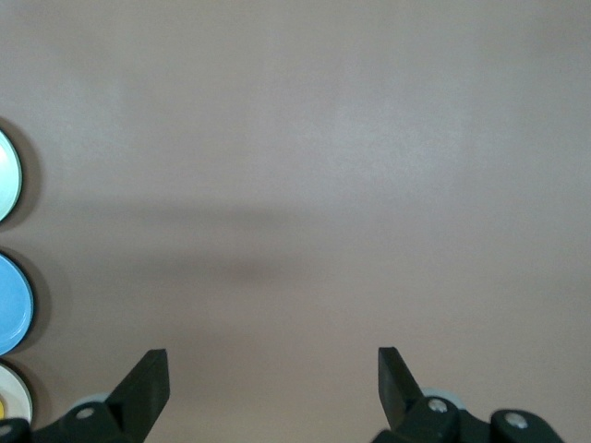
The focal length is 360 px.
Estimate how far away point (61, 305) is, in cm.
61.0
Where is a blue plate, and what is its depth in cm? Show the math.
Pixel: (15, 290)
Edges: (16, 266), (16, 345)
Span in the image = 345 - 266 = 79 px
Actual span: about 13.7 cm
Distance from the camera = focal length * actual span / span in the image = 360 * 13.7 / 79 = 62.4 cm
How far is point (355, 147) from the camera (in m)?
0.561
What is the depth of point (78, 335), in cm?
61.6
